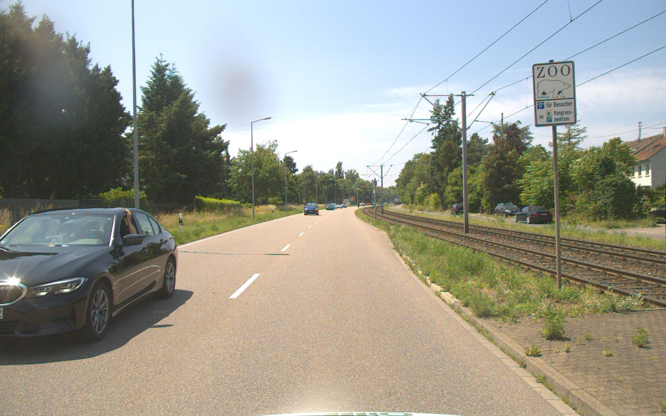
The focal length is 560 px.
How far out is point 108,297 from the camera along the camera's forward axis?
6730 millimetres

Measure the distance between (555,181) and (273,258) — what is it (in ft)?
110

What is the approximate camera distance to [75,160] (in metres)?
29.4

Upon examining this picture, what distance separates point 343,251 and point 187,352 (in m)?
13.0

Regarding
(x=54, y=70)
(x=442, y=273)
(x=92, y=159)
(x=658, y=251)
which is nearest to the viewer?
(x=442, y=273)

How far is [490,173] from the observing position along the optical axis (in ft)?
212

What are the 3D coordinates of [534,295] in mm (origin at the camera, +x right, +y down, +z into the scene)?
(2853, 1263, 8175)

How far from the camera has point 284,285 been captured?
1077cm

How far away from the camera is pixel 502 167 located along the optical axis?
65.0m

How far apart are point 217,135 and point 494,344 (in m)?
55.3

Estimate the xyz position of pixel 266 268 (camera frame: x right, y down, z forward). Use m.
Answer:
(-1.74, 1.48, 13.61)

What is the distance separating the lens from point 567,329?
21.1ft

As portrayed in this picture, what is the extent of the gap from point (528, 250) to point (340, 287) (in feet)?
37.2

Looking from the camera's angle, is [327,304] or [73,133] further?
[73,133]

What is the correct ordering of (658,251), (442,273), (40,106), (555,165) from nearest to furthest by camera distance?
(442,273)
(658,251)
(40,106)
(555,165)

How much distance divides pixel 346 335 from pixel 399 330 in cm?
71

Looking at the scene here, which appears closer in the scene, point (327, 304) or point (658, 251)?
point (327, 304)

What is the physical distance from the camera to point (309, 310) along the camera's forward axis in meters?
8.19

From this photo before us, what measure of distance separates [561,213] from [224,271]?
120 feet

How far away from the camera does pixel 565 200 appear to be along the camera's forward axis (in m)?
44.0

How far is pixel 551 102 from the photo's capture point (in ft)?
27.7

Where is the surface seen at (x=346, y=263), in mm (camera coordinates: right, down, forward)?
(196, 1477, 14703)

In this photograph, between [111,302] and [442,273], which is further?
[442,273]
